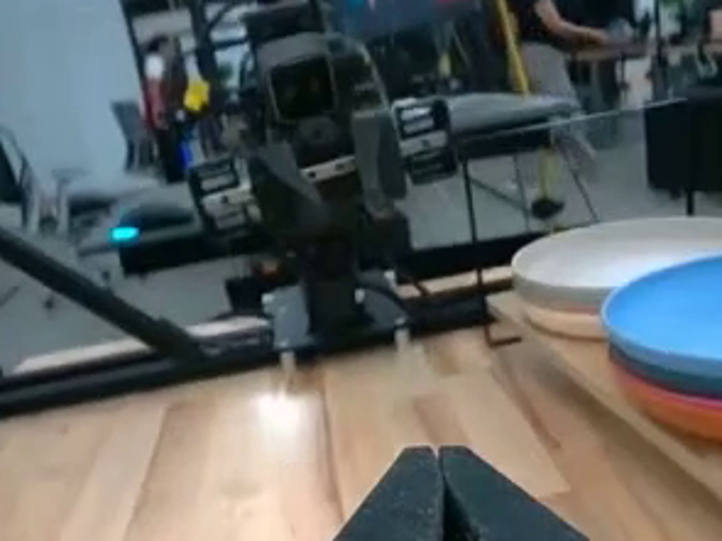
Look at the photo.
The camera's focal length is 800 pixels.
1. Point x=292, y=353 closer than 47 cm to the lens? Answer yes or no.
no
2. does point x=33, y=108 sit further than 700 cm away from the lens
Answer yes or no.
no
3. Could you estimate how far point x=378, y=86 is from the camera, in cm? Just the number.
55.9
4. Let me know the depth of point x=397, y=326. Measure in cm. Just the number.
72.2
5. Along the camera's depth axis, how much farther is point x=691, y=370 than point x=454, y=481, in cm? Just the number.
28.1
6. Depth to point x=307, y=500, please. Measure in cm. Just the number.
49.1
